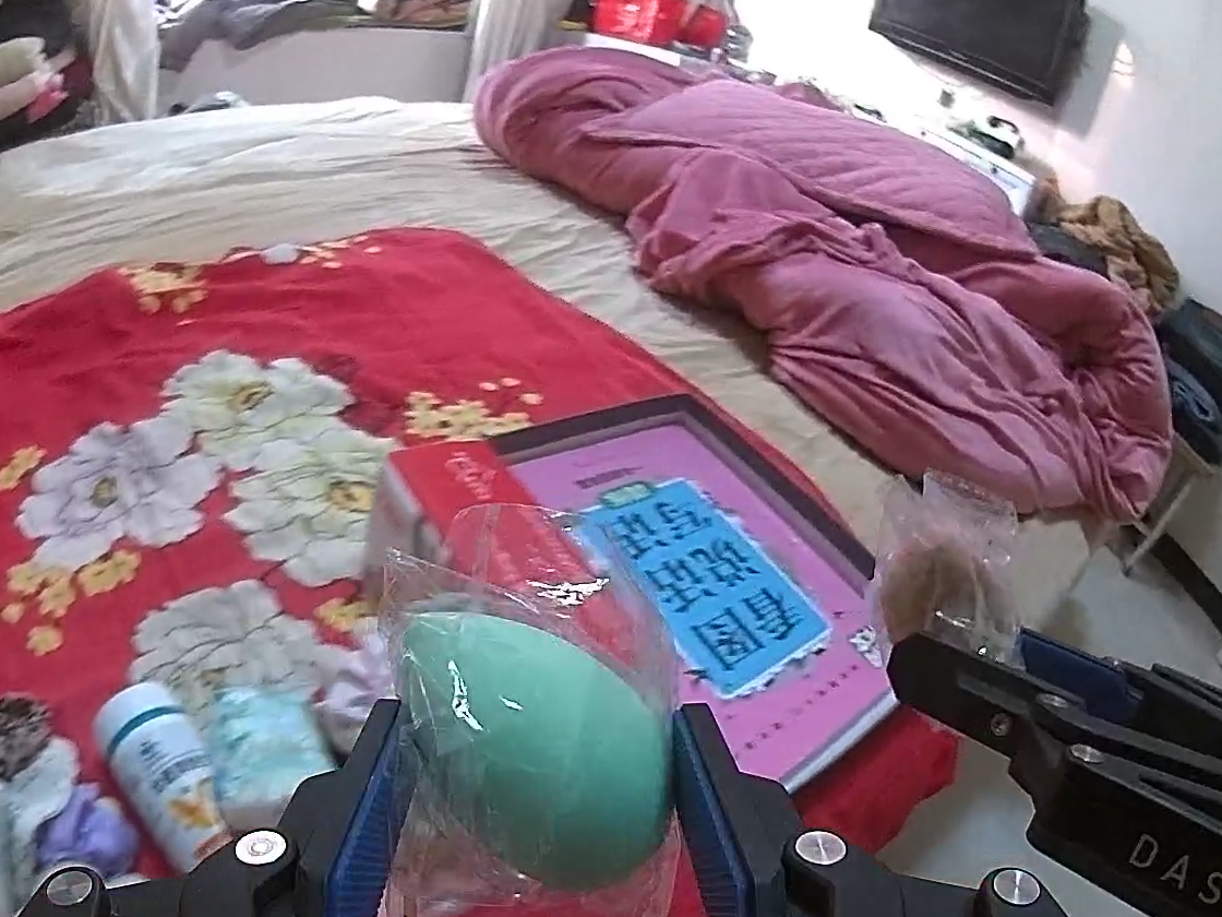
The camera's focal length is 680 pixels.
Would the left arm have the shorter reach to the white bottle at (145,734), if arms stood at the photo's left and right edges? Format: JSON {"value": "yes"}
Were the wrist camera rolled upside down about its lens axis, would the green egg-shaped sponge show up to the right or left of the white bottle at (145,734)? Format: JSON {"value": "left"}
